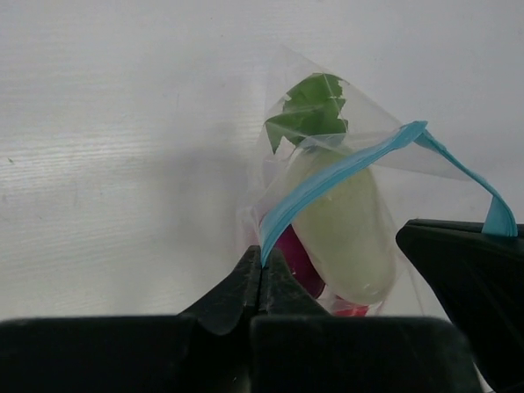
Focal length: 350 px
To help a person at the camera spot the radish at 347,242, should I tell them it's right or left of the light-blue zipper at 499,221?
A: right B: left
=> B: left
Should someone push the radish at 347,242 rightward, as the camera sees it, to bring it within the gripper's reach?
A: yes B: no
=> B: no
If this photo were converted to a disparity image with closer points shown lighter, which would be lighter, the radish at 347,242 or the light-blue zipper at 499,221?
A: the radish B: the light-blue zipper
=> B: the light-blue zipper
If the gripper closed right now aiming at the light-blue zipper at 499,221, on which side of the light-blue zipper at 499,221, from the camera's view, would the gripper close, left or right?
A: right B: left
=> B: left
